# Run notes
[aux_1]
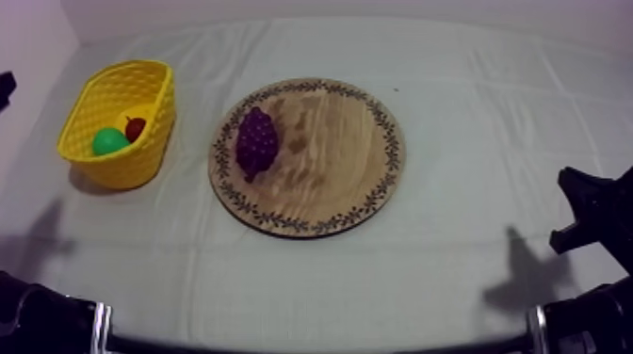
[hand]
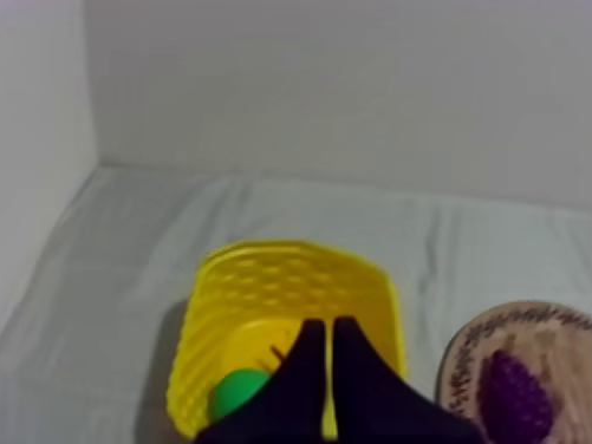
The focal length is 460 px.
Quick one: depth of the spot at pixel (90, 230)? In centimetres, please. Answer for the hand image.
63.2
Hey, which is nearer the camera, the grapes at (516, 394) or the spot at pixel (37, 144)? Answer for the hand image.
grapes at (516, 394)
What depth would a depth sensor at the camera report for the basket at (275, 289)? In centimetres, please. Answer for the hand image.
50.7
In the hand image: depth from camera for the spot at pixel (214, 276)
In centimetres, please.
45.9
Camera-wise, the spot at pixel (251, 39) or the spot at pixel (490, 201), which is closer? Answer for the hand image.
spot at pixel (251, 39)
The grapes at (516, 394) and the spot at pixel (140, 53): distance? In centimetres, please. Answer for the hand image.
68.1
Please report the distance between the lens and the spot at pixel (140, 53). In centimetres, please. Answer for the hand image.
64.0
